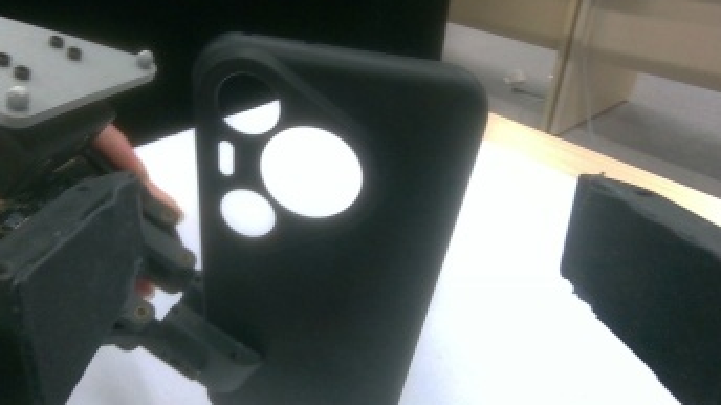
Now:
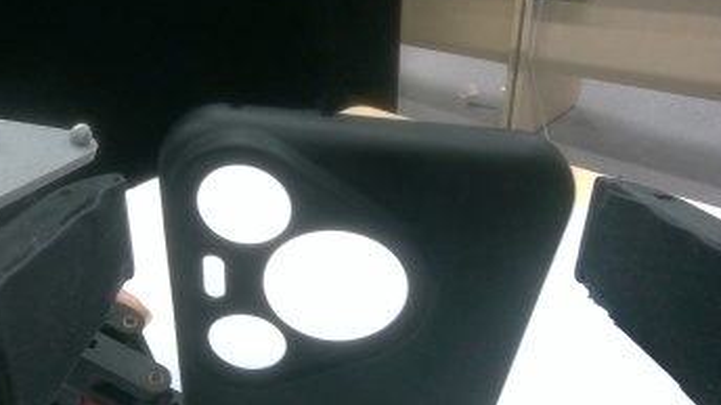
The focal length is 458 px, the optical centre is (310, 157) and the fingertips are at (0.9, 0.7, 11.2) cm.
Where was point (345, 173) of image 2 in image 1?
[320, 85]
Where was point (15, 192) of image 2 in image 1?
[98, 93]
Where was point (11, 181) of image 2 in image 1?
[96, 85]
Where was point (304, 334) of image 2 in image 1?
[289, 210]
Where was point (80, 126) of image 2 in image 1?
[144, 53]
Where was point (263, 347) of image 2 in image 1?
[259, 218]
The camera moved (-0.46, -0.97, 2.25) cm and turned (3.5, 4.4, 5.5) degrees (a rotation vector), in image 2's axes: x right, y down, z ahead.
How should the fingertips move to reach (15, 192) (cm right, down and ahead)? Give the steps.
Match in image 1: (98, 93)
Lens distortion: small
Without the rotation = (98, 93) rotated by (-3.5, -4.4, -5.5) degrees = (51, 142)
Shift in y = 142 - 192 = -50 px
Pixels from centre = 142 - 157 = -15 px
Depth = (focal length × move down - pixels from centre × move ahead) / shift = (458 × (-0.97) - (-15) × 2.25) / (-50) = (-444.26 - (-33.75)) / (-50) = -410.51 / (-50) = 8.2 cm
Right of the camera = (x - centre x) × depth / focal length = (15 - 310) × 8.2 / 458 = -5.3 cm
Down from the camera = (y - centre y) × depth / focal length = (192 - 157) × 8.2 / 458 = 0.6 cm
Offset = (right, down, depth) - fingertips = (-5.3, 0.6, 8.2) - (0.9, 0.7, 11.2) = (-6.2, -0.1, -3.0) cm
Between the fingers? no
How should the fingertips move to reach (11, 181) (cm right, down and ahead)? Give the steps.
Match in image 1: (96, 85)
Lens distortion: small
Without the rotation = (96, 85) rotated by (-3.5, -4.4, -5.5) degrees = (48, 134)
Shift in y = 134 - 181 = -47 px
Pixels from centre = 134 - 157 = -23 px
Depth = (focal length × move down - pixels from centre × move ahead) / shift = (458 × (-0.97) - (-23) × 2.25) / (-47) = (-444.26 - (-51.75)) / (-47) = -392.51 / (-47) = 8.4 cm
Right of the camera = (x - centre x) × depth / focal length = (11 - 310) × 8.4 / 458 = -5.5 cm
Down from the camera = (y - centre y) × depth / focal length = (181 - 157) × 8.4 / 458 = 0.4 cm
Offset = (right, down, depth) - fingertips = (-5.5, 0.4, 8.4) - (0.9, 0.7, 11.2) = (-6.4, -0.3, -2.8) cm
Between the fingers? no
